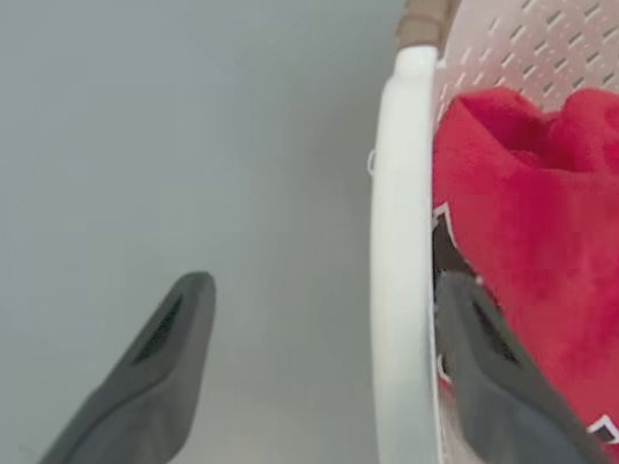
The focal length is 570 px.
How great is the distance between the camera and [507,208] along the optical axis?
15.0 centimetres

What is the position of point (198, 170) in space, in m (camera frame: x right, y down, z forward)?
(-0.047, -0.026, 0.239)

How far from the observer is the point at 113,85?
0.244 metres

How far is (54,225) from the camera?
0.236 meters

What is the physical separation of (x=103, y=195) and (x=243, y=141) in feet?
0.209

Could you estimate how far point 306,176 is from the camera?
23.5cm

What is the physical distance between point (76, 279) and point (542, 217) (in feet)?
0.592

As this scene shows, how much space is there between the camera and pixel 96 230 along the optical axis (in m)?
0.236

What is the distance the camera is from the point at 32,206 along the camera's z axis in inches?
9.33

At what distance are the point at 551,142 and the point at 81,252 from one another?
18.3 cm

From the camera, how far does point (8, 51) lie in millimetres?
241

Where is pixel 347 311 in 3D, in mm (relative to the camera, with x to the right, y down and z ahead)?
(15, 32, 229)

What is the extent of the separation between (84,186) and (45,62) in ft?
0.185

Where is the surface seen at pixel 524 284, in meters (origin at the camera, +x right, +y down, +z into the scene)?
(0.056, 0.014, 0.147)

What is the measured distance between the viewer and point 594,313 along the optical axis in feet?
0.473

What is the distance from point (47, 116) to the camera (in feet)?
0.792
